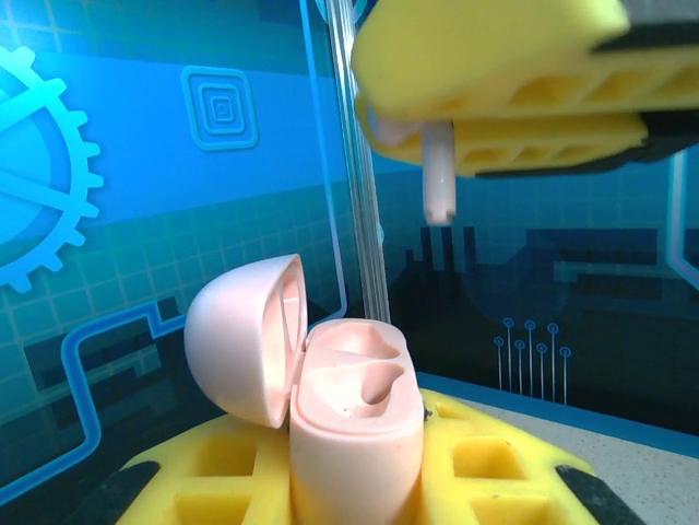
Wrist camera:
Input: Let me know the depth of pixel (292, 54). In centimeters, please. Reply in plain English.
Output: The distance between the lens and pixel (292, 54) is 71.3 centimeters.
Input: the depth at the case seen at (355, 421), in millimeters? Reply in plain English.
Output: From the viewpoint of this photo, the case seen at (355, 421) is 65 millimeters away.
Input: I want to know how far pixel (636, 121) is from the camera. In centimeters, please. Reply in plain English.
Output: In this image, the depth of pixel (636, 121) is roughly 8.9 centimeters.
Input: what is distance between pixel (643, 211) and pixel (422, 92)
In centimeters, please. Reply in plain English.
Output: From pixel (643, 211) to pixel (422, 92) it is 64.5 centimeters.
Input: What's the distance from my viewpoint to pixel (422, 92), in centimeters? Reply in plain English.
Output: Measured from the camera, pixel (422, 92) is 6.9 centimeters away.
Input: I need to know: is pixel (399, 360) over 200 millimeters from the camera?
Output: Nope
